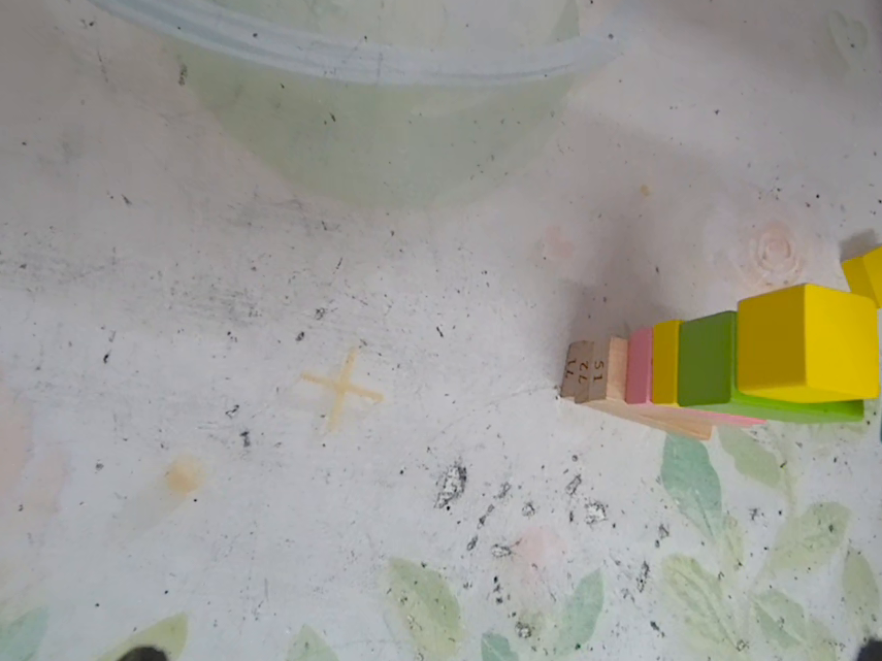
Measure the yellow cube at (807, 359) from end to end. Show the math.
Physical span ≈ 3.3 cm
Endpoints: (807, 285), (807, 401)
Apparent span = 401 - 285 = 116 px
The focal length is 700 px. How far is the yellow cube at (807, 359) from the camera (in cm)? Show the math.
Distance = focal length · physical span / apparent span = 700 · 3.3 / 116 = 19.9 cm
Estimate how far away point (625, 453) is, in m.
0.328
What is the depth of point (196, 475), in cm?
25.5
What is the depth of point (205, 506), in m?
0.255
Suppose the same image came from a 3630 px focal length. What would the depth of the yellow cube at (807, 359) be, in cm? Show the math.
Distance = focal length · physical span / apparent span = 3630 · 3.3 / 116 = 103.3 cm
